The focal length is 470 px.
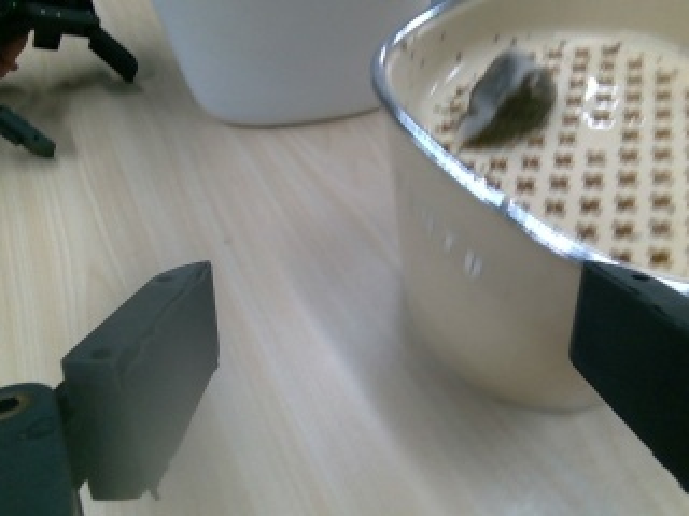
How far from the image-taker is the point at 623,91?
17.8cm

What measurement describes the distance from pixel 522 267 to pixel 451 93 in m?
0.091

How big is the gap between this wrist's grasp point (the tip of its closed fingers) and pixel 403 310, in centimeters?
13.8

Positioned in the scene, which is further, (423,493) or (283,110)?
(283,110)

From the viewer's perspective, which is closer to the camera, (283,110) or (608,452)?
(608,452)

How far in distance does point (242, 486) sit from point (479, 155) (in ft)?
0.557

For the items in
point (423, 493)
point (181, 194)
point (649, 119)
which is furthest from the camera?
point (181, 194)

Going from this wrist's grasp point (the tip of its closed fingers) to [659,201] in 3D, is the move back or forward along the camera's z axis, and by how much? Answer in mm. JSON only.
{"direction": "forward", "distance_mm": 35}

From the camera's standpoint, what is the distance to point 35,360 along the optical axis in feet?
0.816

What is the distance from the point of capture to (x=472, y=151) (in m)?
0.166

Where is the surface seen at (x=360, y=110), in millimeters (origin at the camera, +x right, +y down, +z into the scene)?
(12, -106, 336)

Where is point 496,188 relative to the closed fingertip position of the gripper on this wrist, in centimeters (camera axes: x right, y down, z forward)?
(4.0, -3.0, 4.4)

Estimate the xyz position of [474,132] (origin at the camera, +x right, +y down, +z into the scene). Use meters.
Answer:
(0.046, -0.045, 0.166)

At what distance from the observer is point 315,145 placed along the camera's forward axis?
0.325 metres

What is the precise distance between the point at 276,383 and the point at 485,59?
0.578ft

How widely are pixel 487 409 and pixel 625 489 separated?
62 mm

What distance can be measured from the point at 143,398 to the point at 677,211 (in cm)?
15.9

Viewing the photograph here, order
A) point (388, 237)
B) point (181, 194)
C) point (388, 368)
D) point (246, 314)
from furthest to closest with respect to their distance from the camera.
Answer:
1. point (181, 194)
2. point (388, 237)
3. point (246, 314)
4. point (388, 368)

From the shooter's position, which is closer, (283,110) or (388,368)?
(388,368)

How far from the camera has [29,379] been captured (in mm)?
243

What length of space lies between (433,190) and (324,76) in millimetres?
197

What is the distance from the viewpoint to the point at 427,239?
0.168m

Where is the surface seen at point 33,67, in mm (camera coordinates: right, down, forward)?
(-273, -167, 411)

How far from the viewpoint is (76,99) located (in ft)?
1.246

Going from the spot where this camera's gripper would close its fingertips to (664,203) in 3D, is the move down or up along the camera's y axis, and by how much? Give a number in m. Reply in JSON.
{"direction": "up", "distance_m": 0.024}

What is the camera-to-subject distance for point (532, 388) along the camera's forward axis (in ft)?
0.624

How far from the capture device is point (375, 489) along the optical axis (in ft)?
0.656
